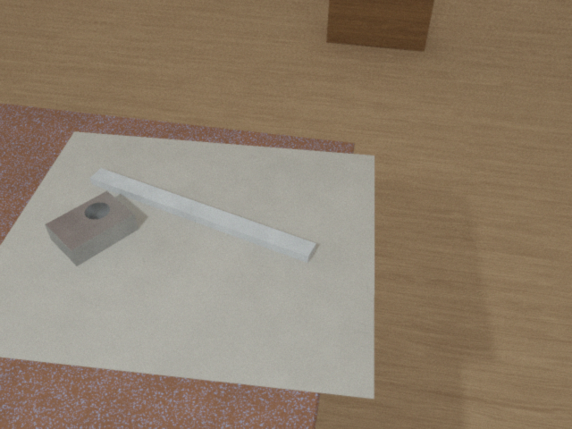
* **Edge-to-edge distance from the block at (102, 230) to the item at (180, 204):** 20 millimetres
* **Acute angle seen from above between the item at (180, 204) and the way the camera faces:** 65 deg
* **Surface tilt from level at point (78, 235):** 0 deg
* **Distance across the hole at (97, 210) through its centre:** 27 millimetres
